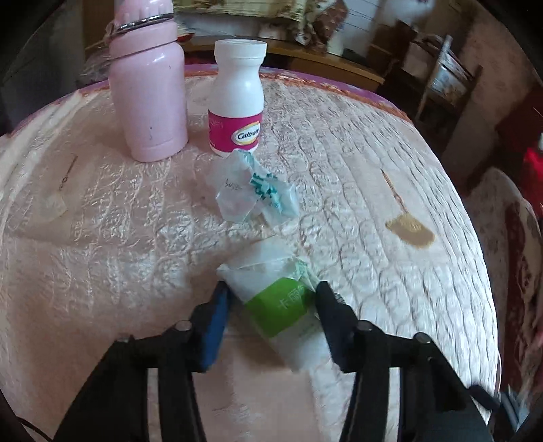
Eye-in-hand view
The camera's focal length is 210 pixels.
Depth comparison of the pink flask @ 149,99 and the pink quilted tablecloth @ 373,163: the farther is the pink quilted tablecloth.
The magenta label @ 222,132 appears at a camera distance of 6.3 inches.
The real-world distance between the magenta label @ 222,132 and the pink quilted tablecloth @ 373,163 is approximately 7.1 inches.
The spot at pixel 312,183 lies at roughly 7.4 inches from the camera.
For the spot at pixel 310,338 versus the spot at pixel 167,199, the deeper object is the spot at pixel 167,199.
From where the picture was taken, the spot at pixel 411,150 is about 10.9 inches away.
